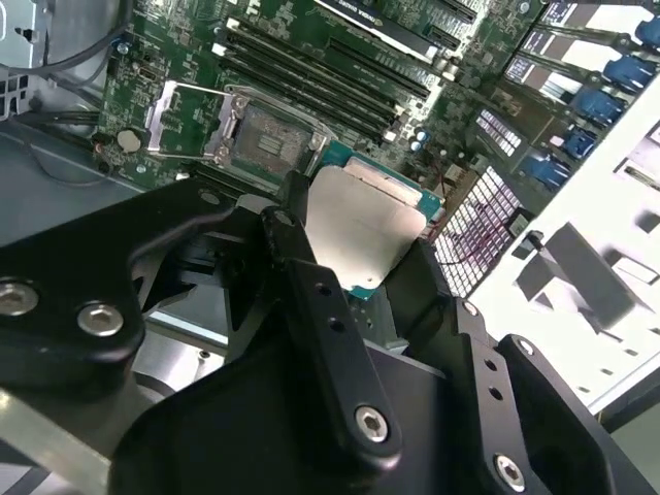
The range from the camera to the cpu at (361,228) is 15 cm.
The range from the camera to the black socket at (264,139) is 36 cm.
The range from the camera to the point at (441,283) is 13 cm.
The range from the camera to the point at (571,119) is 23 cm.
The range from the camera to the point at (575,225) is 41 cm.
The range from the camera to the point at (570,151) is 23 cm.
